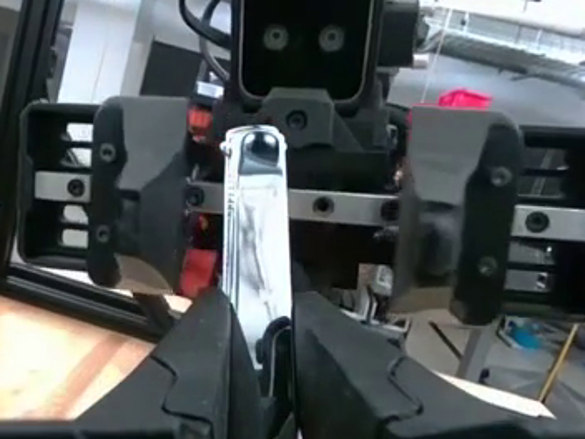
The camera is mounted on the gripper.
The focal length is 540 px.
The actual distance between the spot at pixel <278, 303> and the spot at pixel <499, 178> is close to 8 cm.
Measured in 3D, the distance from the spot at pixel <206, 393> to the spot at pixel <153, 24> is 512 cm.
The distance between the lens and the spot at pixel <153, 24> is 469 cm.
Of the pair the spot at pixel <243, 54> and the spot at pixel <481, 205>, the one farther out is the spot at pixel <243, 54>.
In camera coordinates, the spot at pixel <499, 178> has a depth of 15 cm.
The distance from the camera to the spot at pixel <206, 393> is 6 cm.
